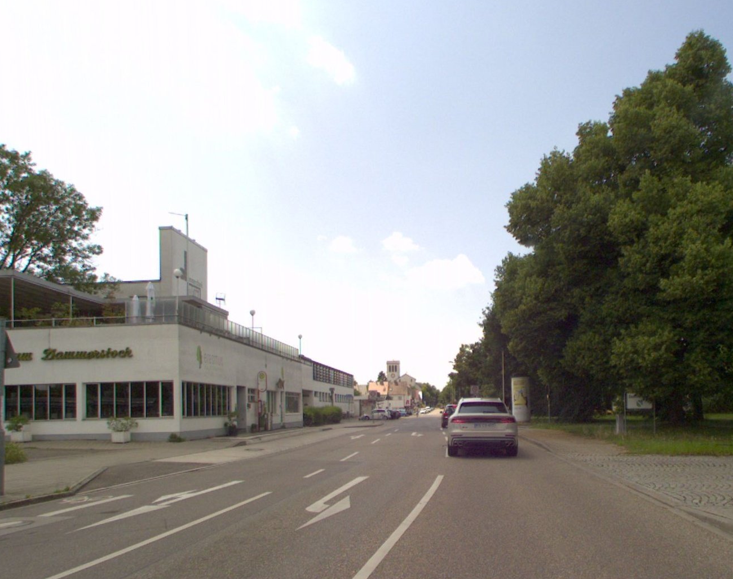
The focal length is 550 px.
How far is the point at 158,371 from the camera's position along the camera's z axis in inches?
924

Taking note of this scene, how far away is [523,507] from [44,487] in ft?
31.8

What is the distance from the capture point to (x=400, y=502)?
7.65 metres

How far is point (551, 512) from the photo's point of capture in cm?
671

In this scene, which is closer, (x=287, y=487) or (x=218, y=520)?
(x=218, y=520)

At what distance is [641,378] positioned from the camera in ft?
60.5

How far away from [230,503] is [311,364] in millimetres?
59471

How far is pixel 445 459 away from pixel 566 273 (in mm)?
11801

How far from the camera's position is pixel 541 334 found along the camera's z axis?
22922 mm

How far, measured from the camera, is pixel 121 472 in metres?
14.0

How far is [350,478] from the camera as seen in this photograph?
1067 centimetres

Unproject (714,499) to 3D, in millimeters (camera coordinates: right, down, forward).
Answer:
(5119, 2996, 7229)

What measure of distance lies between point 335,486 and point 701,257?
14.5m

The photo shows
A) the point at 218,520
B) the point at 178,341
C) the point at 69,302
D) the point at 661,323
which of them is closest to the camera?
the point at 218,520

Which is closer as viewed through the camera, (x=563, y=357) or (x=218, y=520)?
(x=218, y=520)

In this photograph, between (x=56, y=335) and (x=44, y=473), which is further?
(x=56, y=335)

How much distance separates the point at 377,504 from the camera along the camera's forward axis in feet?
24.6

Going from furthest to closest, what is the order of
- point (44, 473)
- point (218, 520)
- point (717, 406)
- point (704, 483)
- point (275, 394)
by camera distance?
point (717, 406), point (275, 394), point (44, 473), point (704, 483), point (218, 520)

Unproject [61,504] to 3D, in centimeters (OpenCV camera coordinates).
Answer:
(-533, 374, 955)

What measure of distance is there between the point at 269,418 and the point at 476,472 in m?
23.9

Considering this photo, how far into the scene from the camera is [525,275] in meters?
24.3

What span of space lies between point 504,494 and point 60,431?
21.7m

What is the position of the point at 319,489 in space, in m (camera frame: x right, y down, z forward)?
(-0.83, 3.51, 9.40)
